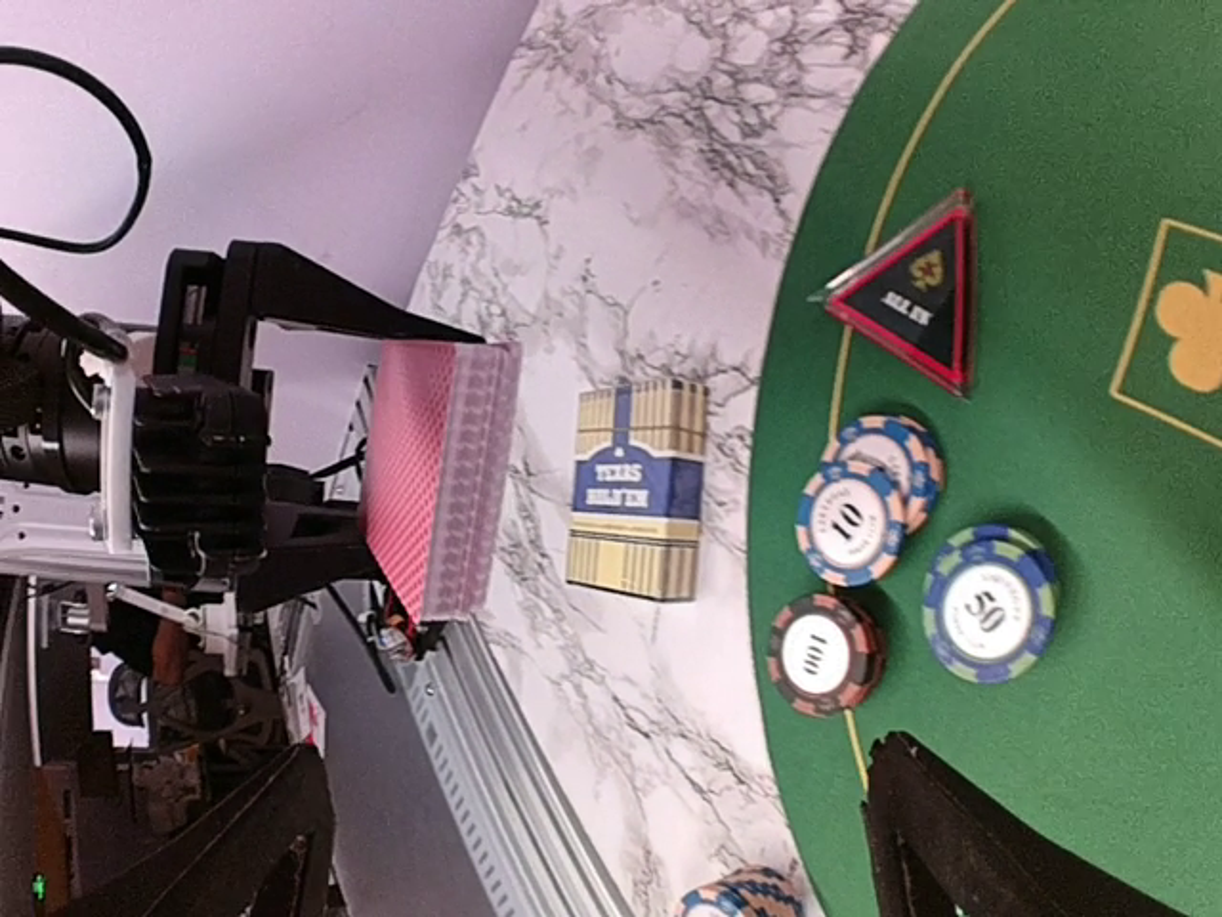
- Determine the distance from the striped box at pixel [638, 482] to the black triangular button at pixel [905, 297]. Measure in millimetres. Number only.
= 130
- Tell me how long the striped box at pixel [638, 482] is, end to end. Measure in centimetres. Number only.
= 8.8
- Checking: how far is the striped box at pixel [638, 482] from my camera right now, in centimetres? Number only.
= 27.2
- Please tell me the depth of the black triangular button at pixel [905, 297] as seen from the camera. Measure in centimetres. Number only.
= 19.5
